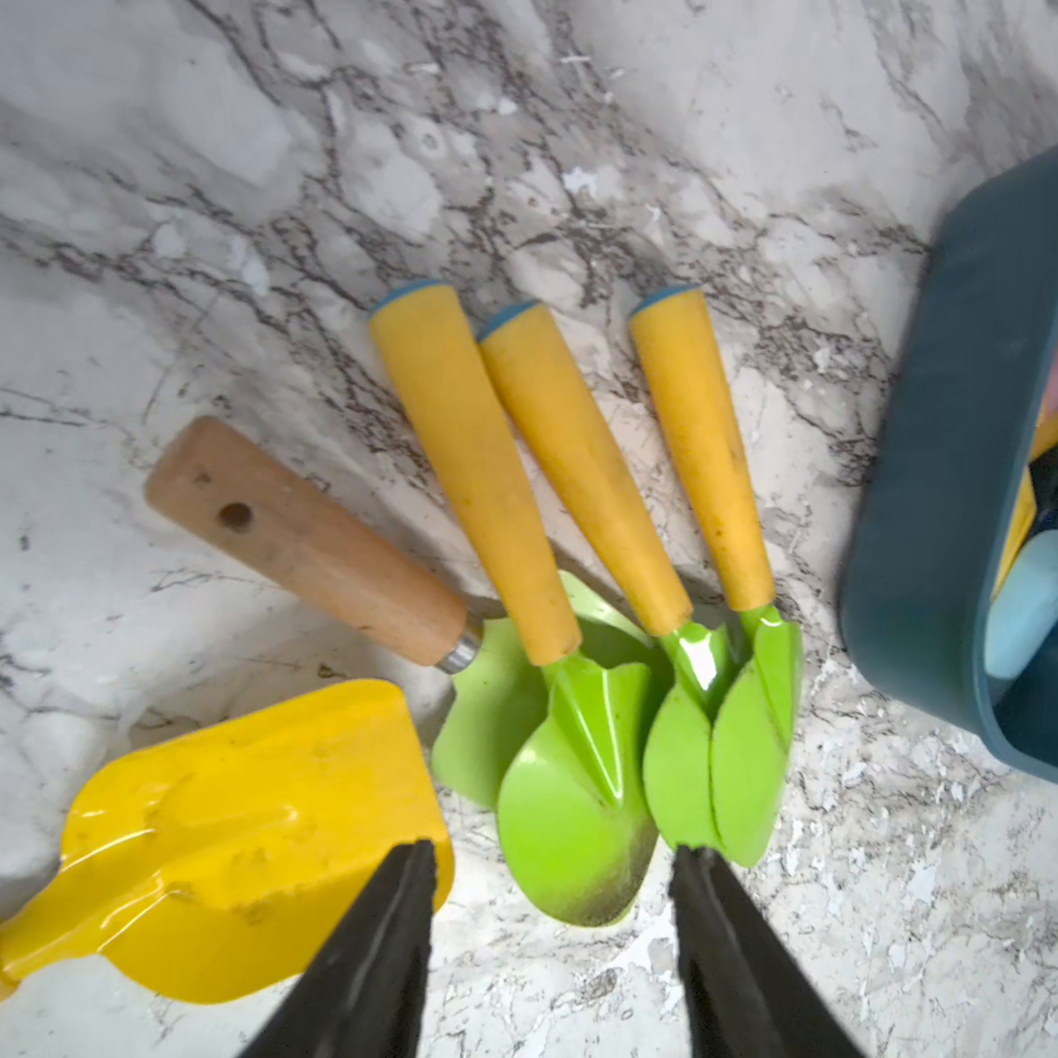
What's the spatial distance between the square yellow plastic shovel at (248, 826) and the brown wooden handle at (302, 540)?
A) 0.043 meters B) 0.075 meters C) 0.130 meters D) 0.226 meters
B)
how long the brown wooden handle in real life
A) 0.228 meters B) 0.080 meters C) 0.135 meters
B)
